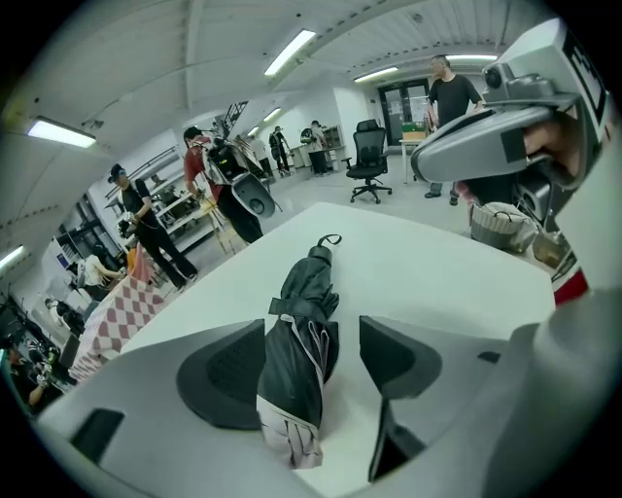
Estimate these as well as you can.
[request] camera to point <189, 259> distance pls
Reply in plain English.
[reply] Looks like 221.6 cm.
[request] What's the z-distance of point <222, 303> from the camera? Reply in plain English.
[reply] 24.9 cm or so.
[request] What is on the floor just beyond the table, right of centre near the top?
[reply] It is an office chair on wheels.
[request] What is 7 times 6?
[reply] It's 42.
[request] What's the depth of the umbrella near <296, 340> in this frame? Reply in plain English.
[reply] Its depth is about 10.7 cm.
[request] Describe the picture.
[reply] A wide-angle view from a gripper shows a folded umbrella on a white table, with several people standing around a bright workshop-like room.
[request] Can you tell how far point <408, 223> is from the camera? Reply in plain English.
[reply] It's about 27.2 cm away.
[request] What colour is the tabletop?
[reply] The tabletop is white.
